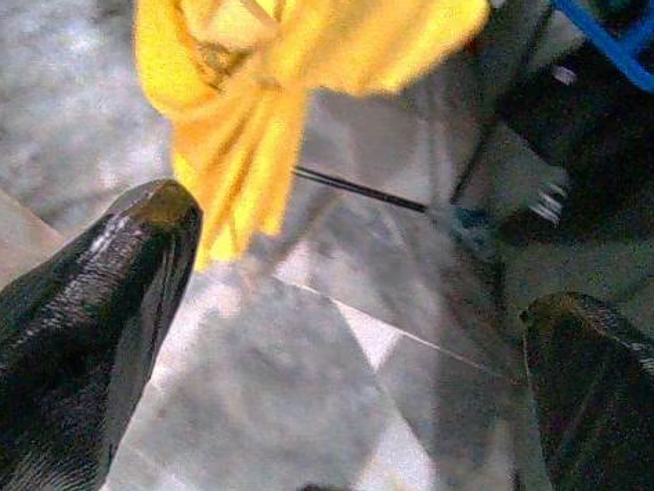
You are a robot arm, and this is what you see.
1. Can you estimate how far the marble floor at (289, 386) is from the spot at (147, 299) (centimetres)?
81.6 centimeters
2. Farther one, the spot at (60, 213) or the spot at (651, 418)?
the spot at (60, 213)
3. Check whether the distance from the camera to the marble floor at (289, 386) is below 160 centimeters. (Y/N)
Y
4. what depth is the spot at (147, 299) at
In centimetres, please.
7.2 centimeters
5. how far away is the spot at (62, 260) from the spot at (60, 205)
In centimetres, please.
91.4 centimeters
